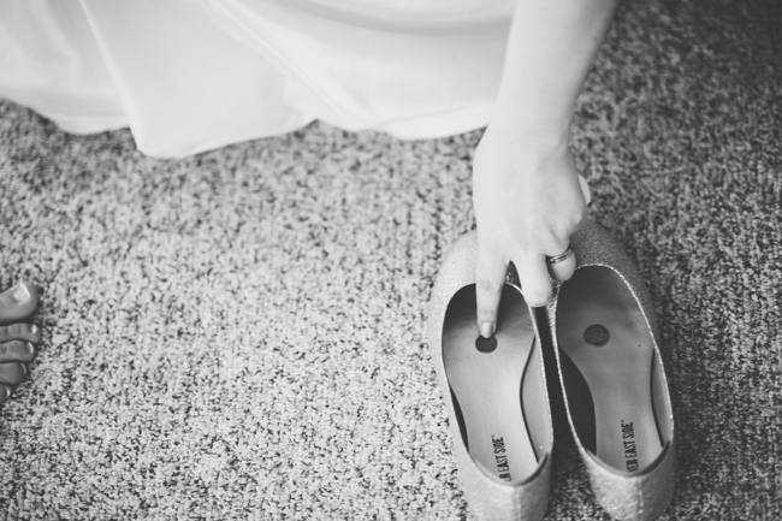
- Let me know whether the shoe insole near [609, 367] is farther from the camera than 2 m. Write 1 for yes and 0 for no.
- 0
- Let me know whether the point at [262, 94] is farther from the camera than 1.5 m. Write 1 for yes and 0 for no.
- 0
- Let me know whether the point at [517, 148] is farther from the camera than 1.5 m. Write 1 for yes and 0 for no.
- 0
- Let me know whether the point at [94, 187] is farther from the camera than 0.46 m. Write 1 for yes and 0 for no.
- 1
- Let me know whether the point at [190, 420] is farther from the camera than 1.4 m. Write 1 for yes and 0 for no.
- 0
